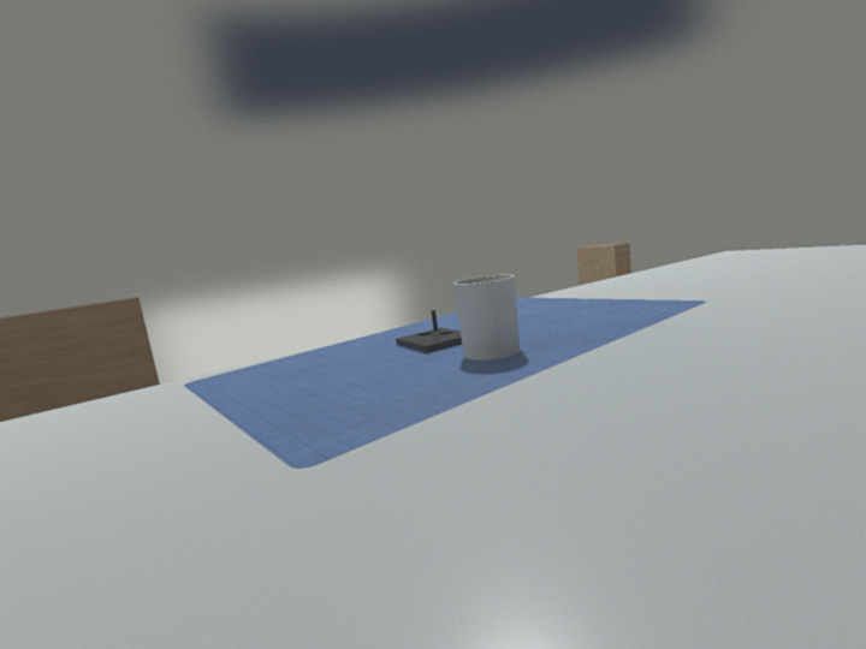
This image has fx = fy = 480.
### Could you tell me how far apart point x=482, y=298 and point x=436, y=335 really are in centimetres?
16.2 centimetres.

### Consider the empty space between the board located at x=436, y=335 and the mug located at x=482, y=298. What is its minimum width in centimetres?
2.0 centimetres.

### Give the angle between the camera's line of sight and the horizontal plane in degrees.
10°.

